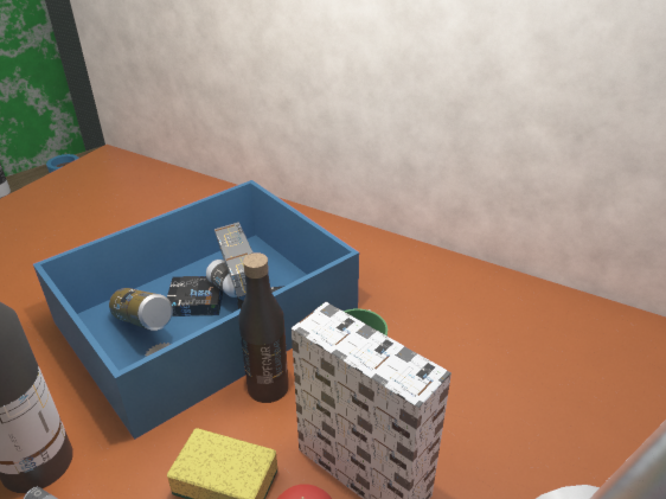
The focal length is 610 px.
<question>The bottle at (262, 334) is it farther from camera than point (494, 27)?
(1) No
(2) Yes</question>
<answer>(1) No</answer>
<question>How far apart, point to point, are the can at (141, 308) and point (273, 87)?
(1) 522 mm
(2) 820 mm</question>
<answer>(1) 522 mm</answer>
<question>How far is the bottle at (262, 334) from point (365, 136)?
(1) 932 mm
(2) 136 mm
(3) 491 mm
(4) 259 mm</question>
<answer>(3) 491 mm</answer>
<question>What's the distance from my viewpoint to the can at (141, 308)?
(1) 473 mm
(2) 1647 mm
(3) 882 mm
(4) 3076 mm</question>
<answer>(3) 882 mm</answer>
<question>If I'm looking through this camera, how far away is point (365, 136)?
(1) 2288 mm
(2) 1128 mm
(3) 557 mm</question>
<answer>(2) 1128 mm</answer>
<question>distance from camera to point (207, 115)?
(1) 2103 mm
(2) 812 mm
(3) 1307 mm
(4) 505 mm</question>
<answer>(3) 1307 mm</answer>
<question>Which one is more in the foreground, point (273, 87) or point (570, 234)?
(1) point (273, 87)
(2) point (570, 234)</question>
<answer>(2) point (570, 234)</answer>
